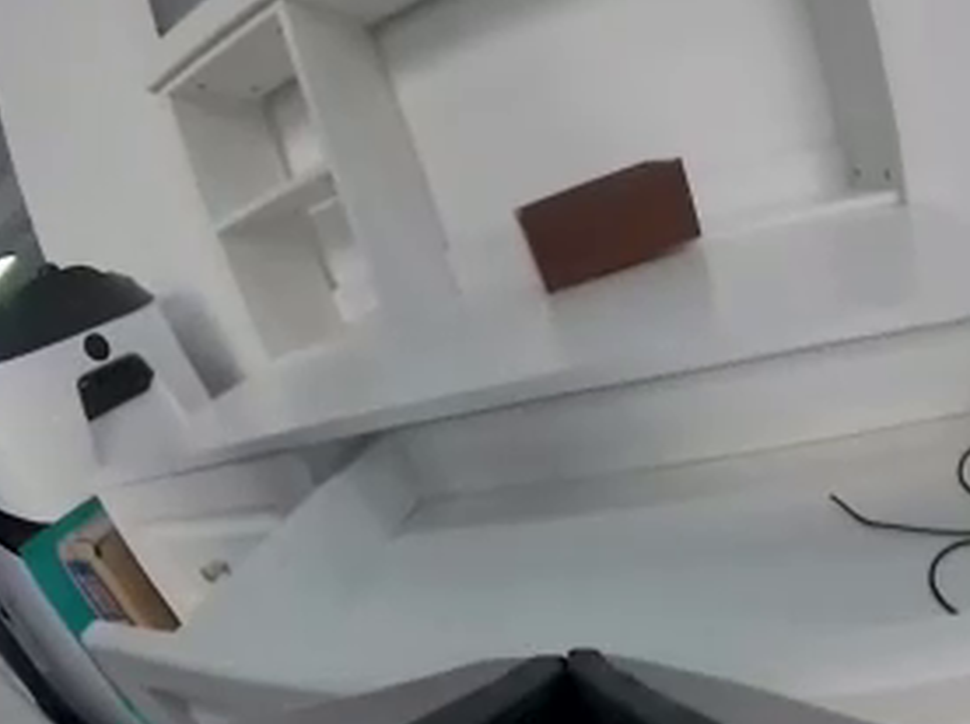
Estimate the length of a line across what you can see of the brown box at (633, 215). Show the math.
True size ≈ 19.4 cm
Opposite edges: (531, 252), (690, 196)
Apparent size = sqrt((690 - 531)^2 + (252 - 196)^2) = 169 px
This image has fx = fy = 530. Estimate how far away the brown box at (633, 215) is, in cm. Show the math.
Distance from the camera = focal length * true size / apparent size = 530 * 19.4 / 169 = 60.8 cm
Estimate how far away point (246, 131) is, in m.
0.802
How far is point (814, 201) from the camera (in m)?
0.636
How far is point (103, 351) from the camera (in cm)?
76.3
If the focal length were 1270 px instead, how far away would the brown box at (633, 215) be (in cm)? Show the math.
Distance from the camera = focal length * true size / apparent size = 1270 * 19.4 / 169 = 145.8 cm
